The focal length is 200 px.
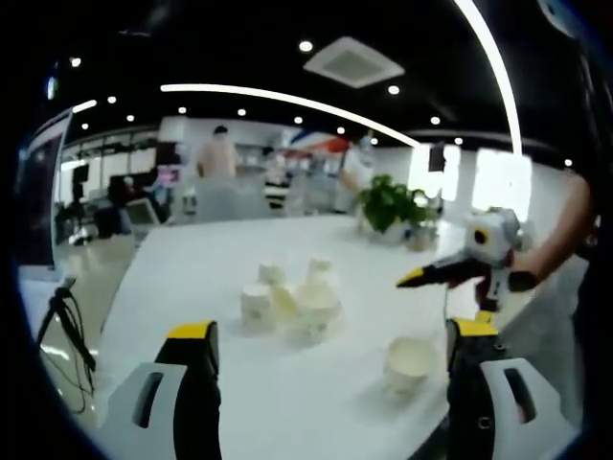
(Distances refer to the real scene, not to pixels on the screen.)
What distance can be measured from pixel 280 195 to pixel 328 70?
6.237ft

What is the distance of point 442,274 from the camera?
0.277 metres

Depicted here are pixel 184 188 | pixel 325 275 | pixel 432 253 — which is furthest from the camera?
pixel 184 188

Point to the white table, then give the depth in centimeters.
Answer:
(192, 278), 45.1 centimeters

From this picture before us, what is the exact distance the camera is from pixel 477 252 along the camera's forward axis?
238mm

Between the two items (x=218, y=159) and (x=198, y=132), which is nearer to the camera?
(x=218, y=159)

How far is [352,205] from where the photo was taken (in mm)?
1701

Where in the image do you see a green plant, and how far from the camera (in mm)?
(391,203), 817 mm

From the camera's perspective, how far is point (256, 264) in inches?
23.39

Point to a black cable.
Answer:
[79, 316]

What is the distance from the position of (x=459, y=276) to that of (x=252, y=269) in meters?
0.512

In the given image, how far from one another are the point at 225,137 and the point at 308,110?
385.5 centimetres

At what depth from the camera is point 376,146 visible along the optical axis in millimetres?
5947

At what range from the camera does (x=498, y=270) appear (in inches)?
8.09

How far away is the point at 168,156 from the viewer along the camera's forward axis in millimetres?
2022

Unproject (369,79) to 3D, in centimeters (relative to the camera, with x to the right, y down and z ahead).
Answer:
(55.6, -206.1, 206.4)

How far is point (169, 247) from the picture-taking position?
23.87 inches

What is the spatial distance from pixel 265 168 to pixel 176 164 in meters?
2.125

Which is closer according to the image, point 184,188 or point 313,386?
point 313,386

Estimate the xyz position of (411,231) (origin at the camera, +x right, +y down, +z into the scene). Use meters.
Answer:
(0.402, -0.022, 0.916)
